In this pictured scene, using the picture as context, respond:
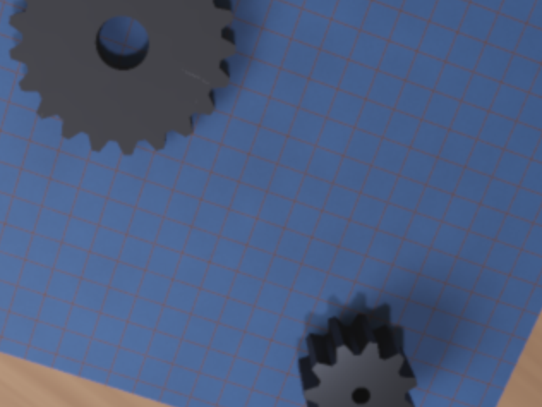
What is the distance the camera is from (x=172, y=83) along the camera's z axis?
0.284 meters

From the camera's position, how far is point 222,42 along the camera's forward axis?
0.282 meters

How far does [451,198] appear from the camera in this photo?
1.005ft

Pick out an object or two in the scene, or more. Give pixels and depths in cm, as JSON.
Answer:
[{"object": "gear", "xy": [355, 380], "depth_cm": 29.3}]

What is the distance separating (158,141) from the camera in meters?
0.288

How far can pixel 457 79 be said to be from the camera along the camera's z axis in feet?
0.978
